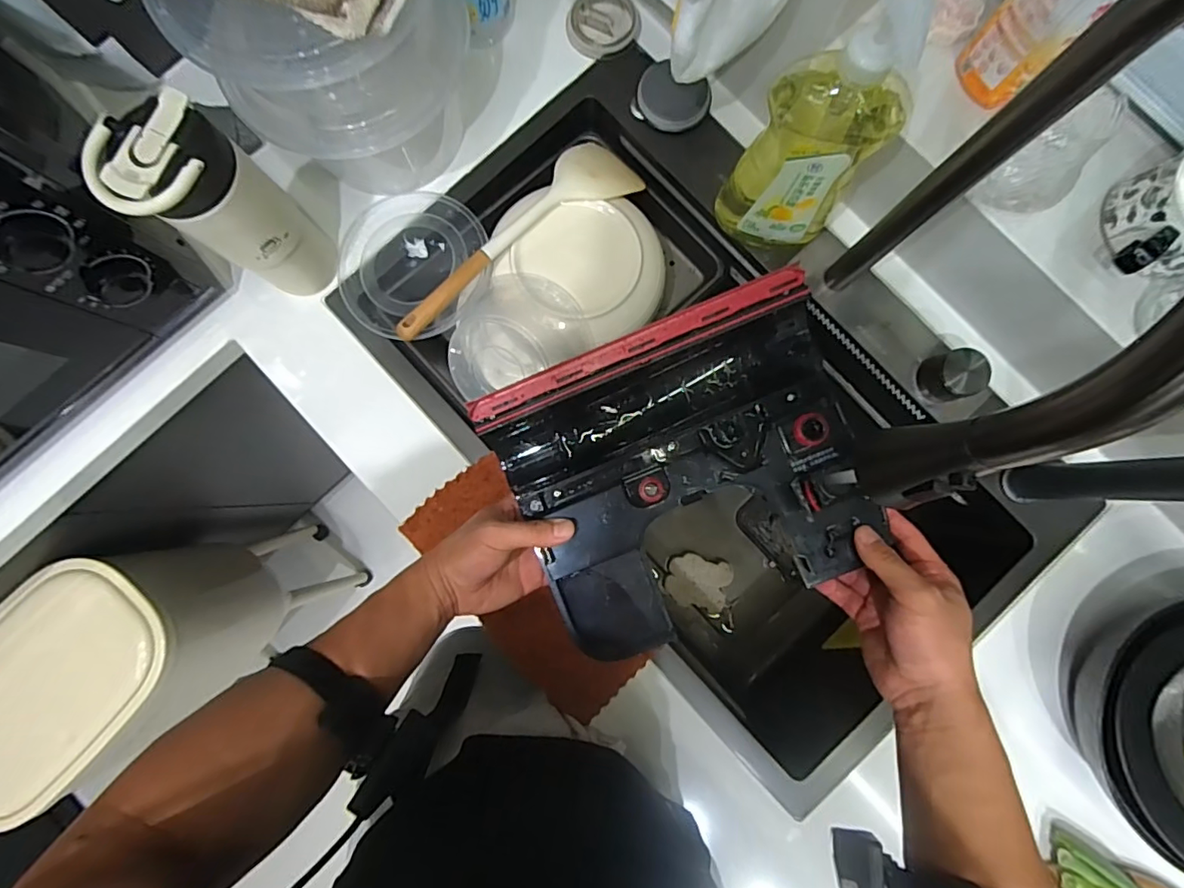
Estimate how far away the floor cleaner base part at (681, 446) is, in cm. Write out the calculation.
Endpoints: (520, 513), (831, 382)
Physical span ≈ 26.7 cm
Apparent span = √((831 - 520)² + (513 - 382)²) = 337 px
Focal length ≈ 540 px
Depth = focal length · physical span / apparent span = 540 · 26.7 / 337 = 42.8 cm
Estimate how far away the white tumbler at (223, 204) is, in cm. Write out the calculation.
Endpoints: (108, 116), (300, 296)
Physical span ≈ 23.7 cm
Apparent span = √((300 - 108)² + (296 - 116)²) = 263 px
Depth = focal length · physical span / apparent span = 540 · 23.7 / 263 = 48.7 cm
